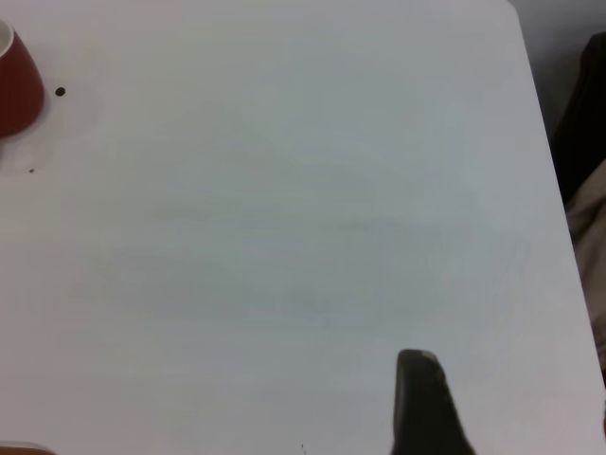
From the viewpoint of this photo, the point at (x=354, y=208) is 548 mm away.
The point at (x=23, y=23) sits 630 mm from the camera.
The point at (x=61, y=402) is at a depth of 444 mm.
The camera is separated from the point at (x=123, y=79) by 603 mm.
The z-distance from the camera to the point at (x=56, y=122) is 570 mm.
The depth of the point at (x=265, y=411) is 451 mm.
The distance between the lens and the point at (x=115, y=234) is 515 mm.
